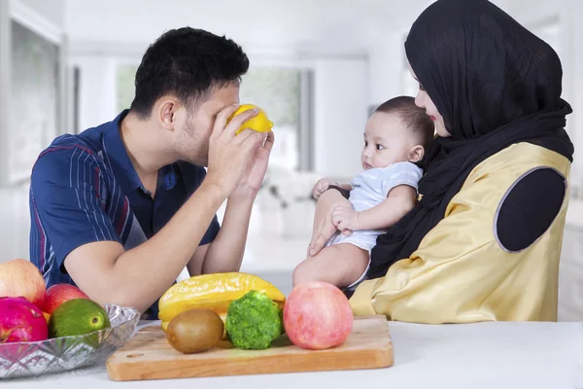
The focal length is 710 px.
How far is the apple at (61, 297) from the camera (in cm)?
120.8
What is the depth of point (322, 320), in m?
1.065
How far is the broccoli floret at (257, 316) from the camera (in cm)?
108.2
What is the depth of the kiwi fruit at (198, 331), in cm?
105.6
